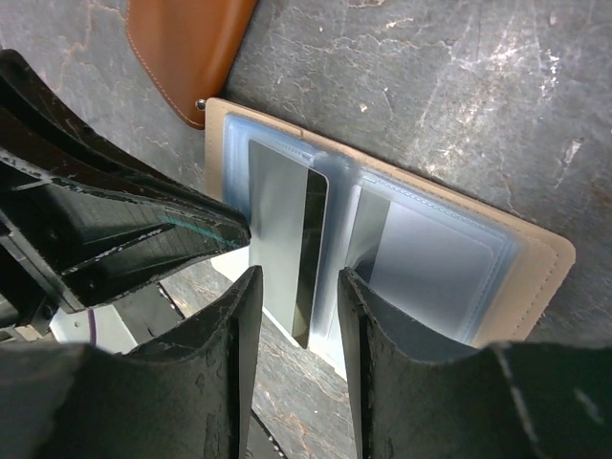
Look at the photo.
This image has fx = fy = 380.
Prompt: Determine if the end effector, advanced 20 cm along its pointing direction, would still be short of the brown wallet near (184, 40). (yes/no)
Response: no

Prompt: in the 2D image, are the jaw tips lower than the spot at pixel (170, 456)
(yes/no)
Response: no

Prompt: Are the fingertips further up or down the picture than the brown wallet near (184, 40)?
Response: down

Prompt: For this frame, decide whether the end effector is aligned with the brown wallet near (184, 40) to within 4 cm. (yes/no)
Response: no

